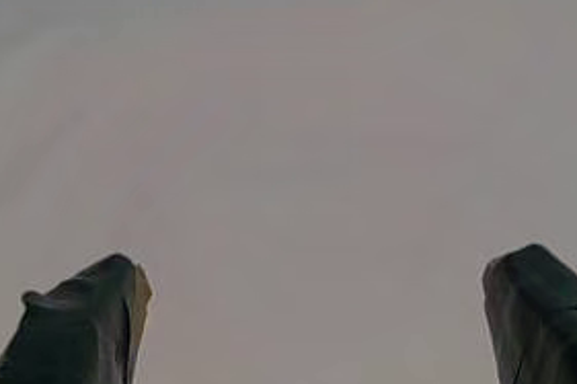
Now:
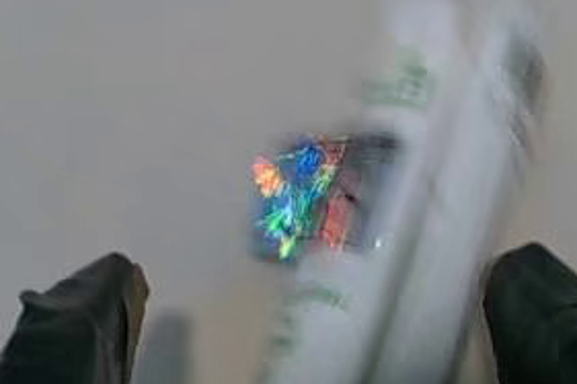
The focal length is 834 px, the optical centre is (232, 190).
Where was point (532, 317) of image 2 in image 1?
on the gripper
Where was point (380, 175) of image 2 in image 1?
out of view
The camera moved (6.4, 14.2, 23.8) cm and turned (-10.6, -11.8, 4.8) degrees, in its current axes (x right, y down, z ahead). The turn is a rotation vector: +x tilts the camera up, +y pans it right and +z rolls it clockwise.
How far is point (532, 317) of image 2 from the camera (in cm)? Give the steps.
Match in image 1: it moves with the camera, so can't triangulate
Depth by eye ≈ 9.0 cm
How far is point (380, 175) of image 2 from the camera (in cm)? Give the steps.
Match in image 1: out of view, so can't triangulate
Depth by eye ≈ 11.7 cm
